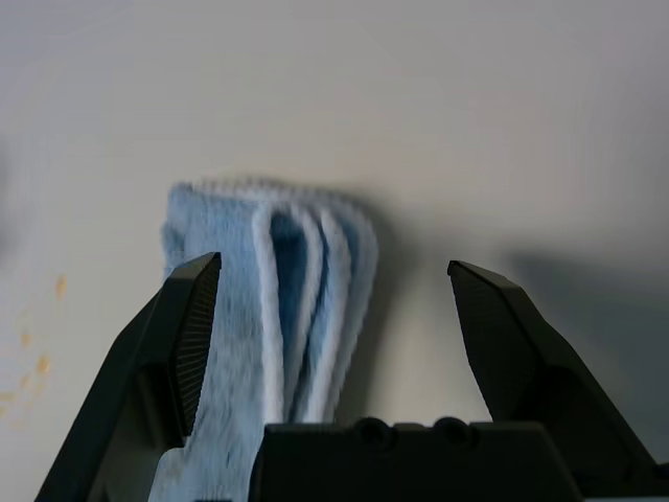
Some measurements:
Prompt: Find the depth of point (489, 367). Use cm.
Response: 10.8

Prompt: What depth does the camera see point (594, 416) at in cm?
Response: 7.7

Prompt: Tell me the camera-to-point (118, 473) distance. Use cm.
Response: 6.7

